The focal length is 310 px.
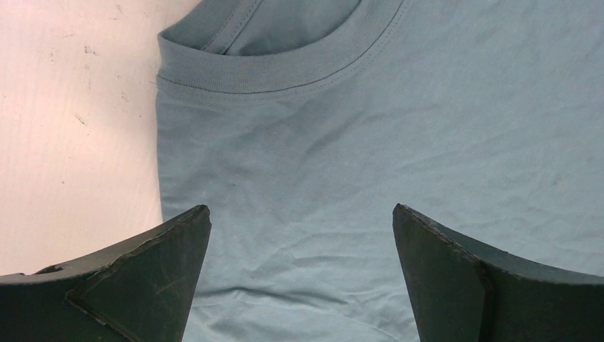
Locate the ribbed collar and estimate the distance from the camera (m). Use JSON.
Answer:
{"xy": [278, 71], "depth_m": 0.184}

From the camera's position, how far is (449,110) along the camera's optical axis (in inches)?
8.15

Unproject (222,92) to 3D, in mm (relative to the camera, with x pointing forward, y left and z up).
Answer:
(184, 48, 50)

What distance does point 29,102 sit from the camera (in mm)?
176

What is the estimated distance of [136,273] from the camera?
0.277ft

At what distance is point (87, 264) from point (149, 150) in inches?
5.08

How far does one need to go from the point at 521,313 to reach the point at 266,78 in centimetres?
16.5

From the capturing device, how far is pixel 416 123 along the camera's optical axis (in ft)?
0.681

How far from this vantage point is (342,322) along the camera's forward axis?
0.258 metres

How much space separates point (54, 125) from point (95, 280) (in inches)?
6.35

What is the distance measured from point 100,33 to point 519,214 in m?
0.315

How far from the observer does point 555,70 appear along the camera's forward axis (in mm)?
207

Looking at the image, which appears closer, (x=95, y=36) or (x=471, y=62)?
(x=95, y=36)

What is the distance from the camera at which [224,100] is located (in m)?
0.186

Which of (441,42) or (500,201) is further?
(500,201)

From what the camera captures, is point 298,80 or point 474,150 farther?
point 474,150

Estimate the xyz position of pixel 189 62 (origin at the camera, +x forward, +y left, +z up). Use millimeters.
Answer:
(175, 64, 65)

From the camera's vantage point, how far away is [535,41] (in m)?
0.199
